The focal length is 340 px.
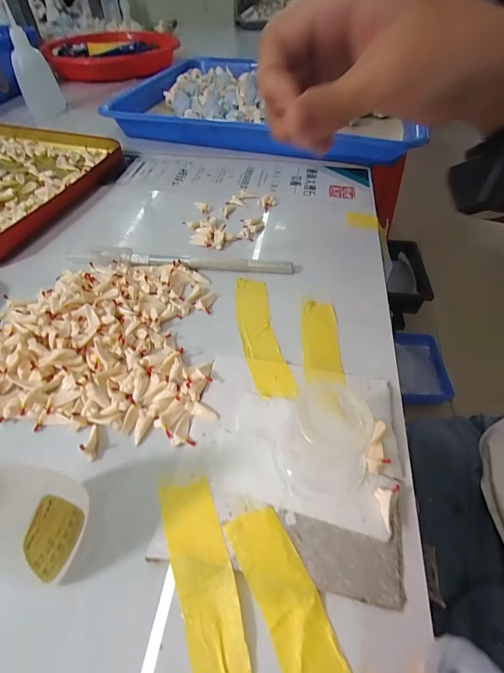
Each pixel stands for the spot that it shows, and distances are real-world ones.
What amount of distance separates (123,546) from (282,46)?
0.230 meters

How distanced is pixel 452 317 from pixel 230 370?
1.174 meters

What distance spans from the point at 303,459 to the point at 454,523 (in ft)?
0.740

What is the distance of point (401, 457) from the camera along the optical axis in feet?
0.483

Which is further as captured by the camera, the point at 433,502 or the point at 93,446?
the point at 433,502

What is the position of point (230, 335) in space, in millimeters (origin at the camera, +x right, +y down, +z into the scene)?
(-12, -1, 195)

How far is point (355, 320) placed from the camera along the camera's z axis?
0.203 meters

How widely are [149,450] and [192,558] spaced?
0.159 feet

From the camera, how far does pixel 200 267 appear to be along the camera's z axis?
0.757 ft

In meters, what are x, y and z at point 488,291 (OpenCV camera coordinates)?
(0.777, -0.148, 1.118)

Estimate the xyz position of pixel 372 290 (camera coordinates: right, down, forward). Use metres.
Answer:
(0.077, -0.030, 0.219)

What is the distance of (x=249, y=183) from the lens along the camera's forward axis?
31.2 centimetres

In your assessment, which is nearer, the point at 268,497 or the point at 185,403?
the point at 268,497

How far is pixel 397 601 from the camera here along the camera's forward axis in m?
0.116

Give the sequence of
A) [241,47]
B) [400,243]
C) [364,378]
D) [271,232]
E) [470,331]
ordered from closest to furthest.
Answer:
[364,378]
[271,232]
[241,47]
[470,331]
[400,243]

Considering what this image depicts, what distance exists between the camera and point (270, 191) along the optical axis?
0.300 meters

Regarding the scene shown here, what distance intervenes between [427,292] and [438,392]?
12.19 inches

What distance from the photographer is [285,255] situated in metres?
0.245

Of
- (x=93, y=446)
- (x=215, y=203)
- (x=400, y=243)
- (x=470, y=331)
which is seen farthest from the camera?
(x=400, y=243)

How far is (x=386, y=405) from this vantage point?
16.2 centimetres

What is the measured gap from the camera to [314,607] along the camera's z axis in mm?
115

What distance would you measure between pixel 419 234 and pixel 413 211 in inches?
4.21

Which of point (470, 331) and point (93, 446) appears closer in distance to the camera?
point (93, 446)
